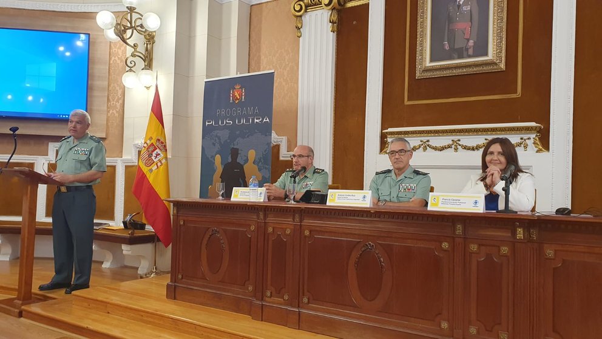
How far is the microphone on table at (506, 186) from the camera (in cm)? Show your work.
Edge pixels: (510, 164), (512, 213)
Physical size ≈ 22.8 cm
Size in pixels = √((512 - 510)² + (213 - 164)²) = 49 px
Focal length ≈ 480 px
Depth = focal length × physical size / size in pixels = 480 × 22.8 / 49 = 223.3 cm
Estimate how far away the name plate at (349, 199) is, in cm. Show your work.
Edge pixels: (327, 197), (371, 198)
Physical size ≈ 24.9 cm
Size in pixels = √((371 - 327)² + (198 - 197)²) = 44 px
Depth = focal length × physical size / size in pixels = 480 × 24.9 / 44 = 271.6 cm
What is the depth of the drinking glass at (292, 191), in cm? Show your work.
Edge pixels: (292, 182), (290, 203)
Physical size ≈ 13.1 cm
Size in pixels = √((292 - 290)² + (203 - 182)²) = 21 px
Depth = focal length × physical size / size in pixels = 480 × 13.1 / 21 = 299.4 cm
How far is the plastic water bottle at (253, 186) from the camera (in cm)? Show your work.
Edge pixels: (253, 175), (253, 200)
Physical size ≈ 16.4 cm
Size in pixels = 200 - 175 = 25 px
Depth = focal length × physical size / size in pixels = 480 × 16.4 / 25 = 314.9 cm
